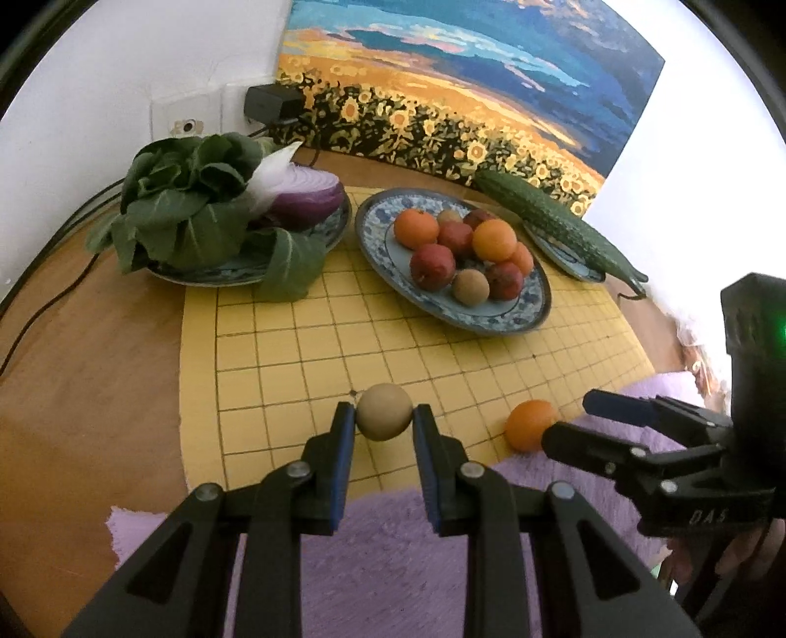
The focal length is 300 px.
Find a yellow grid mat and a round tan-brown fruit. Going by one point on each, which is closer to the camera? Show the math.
Yellow grid mat: at (295, 344), depth ≈ 16.4 cm
Round tan-brown fruit: at (384, 412), depth ≈ 11.6 cm
Compare the depths: 11.6 < 16.4
Closer: round tan-brown fruit
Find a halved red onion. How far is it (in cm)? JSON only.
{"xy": [307, 197], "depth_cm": 16.5}
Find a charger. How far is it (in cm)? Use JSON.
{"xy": [273, 103], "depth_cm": 24.4}
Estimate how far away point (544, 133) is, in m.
0.296
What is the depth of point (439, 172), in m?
0.366
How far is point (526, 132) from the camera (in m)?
0.301
